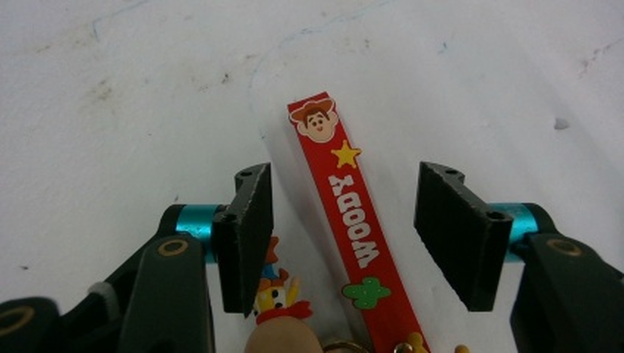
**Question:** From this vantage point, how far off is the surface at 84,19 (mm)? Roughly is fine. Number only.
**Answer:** 154

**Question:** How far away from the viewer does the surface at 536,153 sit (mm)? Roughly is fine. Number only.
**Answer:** 126

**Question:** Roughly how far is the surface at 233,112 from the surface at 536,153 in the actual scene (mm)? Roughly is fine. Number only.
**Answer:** 124

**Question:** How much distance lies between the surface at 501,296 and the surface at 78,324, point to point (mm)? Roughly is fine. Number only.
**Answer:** 117

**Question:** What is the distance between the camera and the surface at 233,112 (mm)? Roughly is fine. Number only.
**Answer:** 135

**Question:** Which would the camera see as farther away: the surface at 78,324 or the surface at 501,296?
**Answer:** surface at 501,296

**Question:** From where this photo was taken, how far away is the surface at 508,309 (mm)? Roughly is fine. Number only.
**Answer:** 107

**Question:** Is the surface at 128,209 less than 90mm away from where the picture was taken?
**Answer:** No

